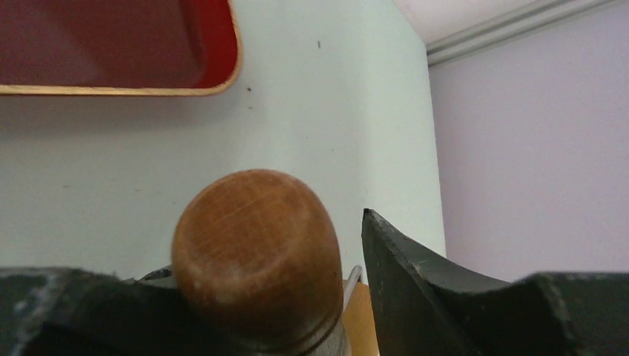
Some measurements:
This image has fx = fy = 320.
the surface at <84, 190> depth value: 12 centimetres
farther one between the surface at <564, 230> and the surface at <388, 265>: the surface at <564, 230>
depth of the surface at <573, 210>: 37 centimetres
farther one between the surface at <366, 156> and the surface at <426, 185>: the surface at <426, 185>
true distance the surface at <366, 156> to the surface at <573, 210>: 28 centimetres
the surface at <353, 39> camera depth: 30 centimetres
